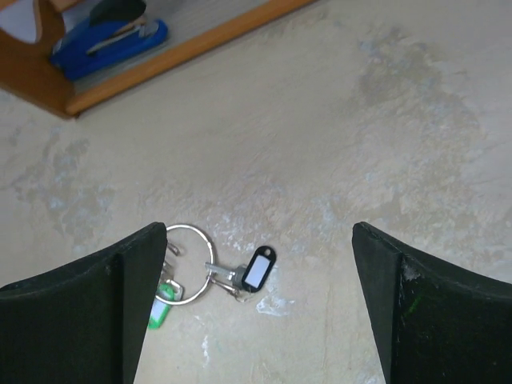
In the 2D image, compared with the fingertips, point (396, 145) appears higher.
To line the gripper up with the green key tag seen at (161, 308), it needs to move 10 centimetres to the left.
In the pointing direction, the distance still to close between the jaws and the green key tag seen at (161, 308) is 3 centimetres.
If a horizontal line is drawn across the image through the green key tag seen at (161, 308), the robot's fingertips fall above it.
